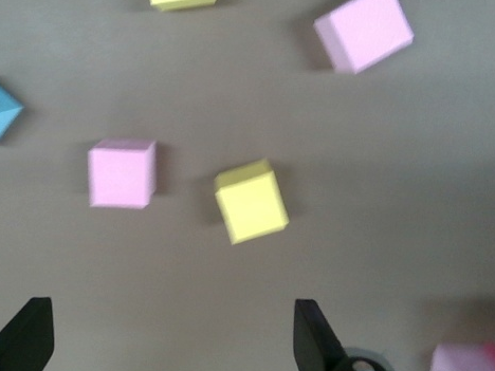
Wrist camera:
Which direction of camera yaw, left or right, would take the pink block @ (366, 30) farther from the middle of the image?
Left.

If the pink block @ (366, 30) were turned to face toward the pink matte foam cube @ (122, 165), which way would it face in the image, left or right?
Left.

